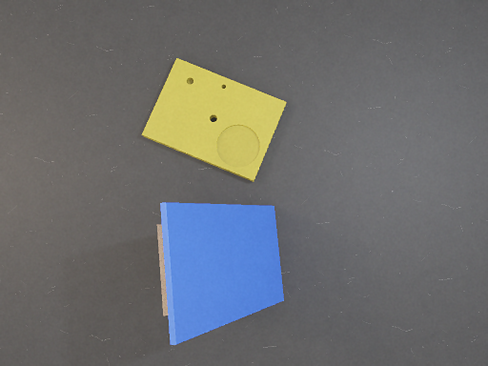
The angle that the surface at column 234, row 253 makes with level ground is 59°.
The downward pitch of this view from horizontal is 83°.
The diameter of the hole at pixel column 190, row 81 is 0.3 inches.
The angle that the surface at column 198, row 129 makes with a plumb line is 90°.
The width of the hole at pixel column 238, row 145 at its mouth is 2.0 inches.
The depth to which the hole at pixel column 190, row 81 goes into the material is 0.3 inches.
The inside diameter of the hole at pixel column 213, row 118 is 0.4 inches.
